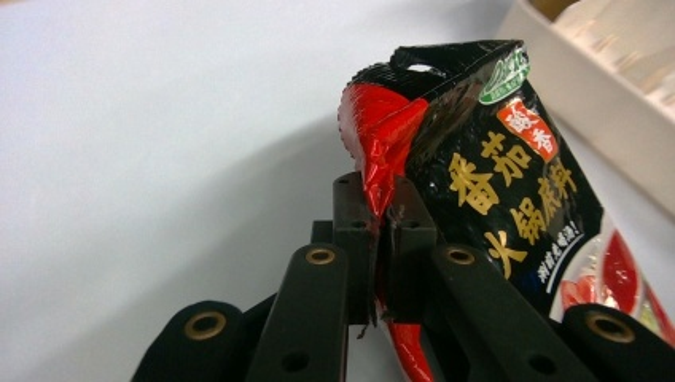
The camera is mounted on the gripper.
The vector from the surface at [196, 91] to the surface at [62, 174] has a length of 81 millimetres.
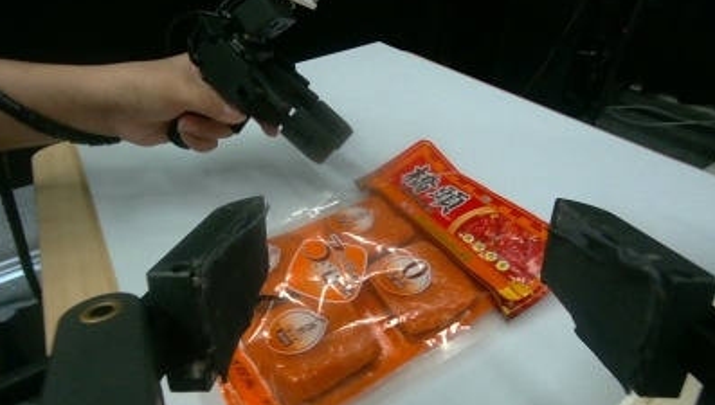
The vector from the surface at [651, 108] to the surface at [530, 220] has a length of 2005 millimetres.
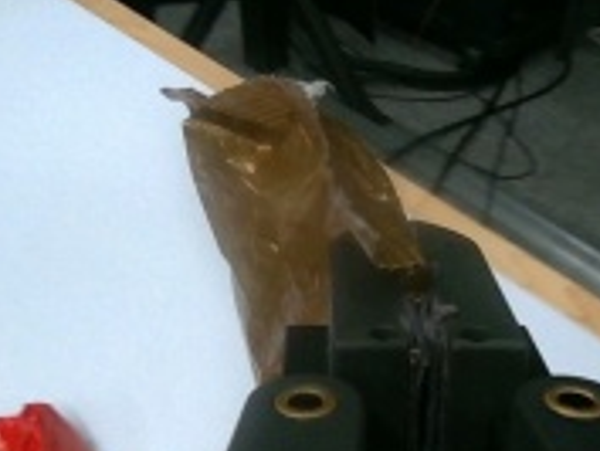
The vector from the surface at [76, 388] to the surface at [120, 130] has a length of 214 millimetres.
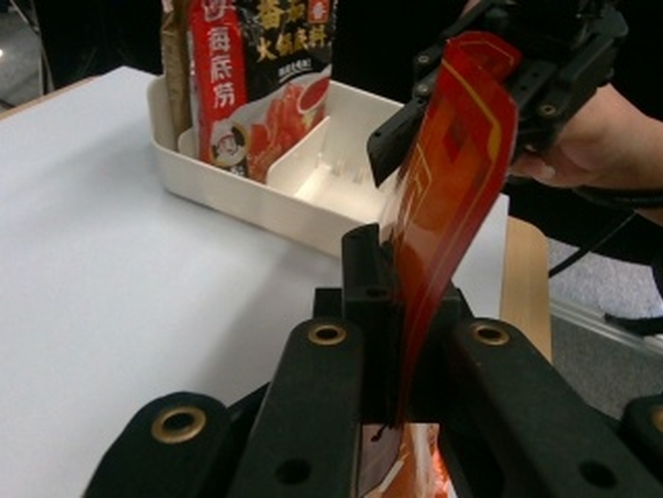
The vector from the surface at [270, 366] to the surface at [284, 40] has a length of 242 millimetres.
